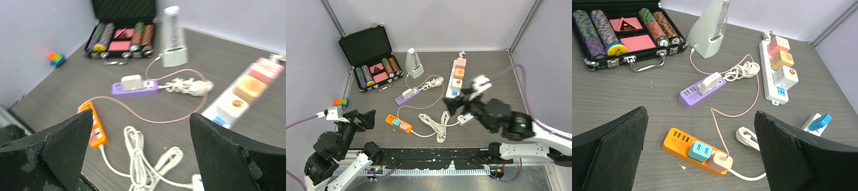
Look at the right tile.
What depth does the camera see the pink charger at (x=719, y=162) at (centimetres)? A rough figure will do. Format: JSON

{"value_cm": 37}

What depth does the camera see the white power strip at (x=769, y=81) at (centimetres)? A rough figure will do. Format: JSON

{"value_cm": 64}

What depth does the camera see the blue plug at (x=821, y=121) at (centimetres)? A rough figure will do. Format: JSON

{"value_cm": 53}

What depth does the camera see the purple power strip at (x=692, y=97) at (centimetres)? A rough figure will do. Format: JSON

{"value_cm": 49}

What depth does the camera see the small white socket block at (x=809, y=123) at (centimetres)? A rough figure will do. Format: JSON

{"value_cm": 59}

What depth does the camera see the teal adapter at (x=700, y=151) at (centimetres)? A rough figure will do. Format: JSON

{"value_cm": 36}

